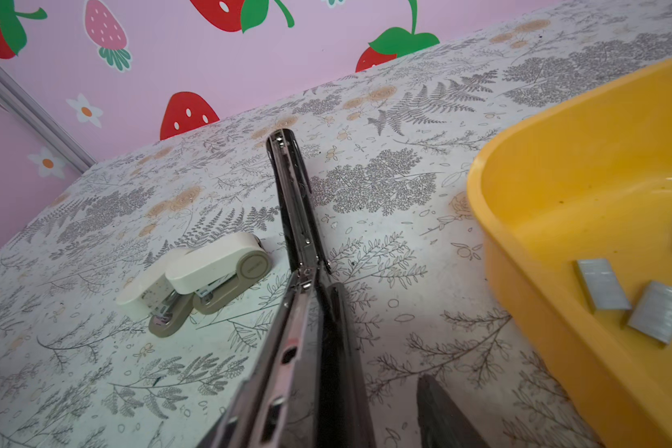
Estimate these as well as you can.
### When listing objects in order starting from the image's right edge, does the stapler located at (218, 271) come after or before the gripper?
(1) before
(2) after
2

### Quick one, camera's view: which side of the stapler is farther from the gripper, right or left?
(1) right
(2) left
2

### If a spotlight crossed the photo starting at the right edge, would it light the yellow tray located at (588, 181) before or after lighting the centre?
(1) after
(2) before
2

